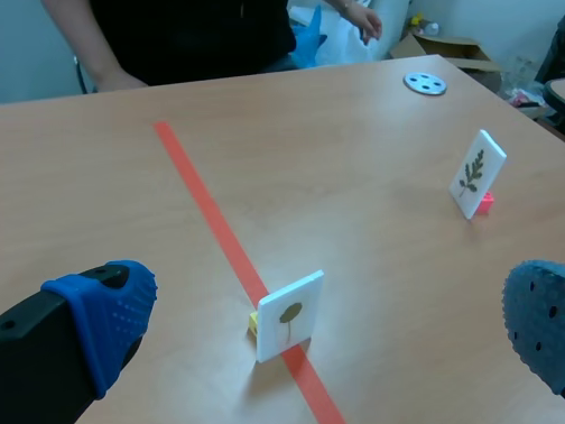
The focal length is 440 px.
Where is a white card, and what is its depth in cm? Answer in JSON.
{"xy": [482, 164], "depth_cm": 50.4}
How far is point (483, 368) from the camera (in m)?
0.393
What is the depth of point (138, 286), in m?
0.104
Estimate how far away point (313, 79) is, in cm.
67.9
